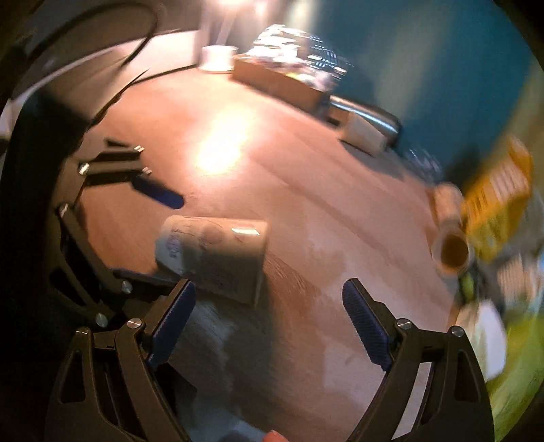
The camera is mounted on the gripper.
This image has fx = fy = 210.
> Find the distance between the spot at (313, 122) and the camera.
40.8 cm
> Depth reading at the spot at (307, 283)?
20.8 cm
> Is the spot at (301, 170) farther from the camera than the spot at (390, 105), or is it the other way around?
the spot at (390, 105)
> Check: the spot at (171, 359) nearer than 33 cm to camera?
yep
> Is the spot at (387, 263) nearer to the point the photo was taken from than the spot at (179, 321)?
nope
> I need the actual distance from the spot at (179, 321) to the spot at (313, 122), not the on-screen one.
43.8 cm
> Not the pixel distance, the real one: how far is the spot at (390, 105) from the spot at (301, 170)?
34.3 cm
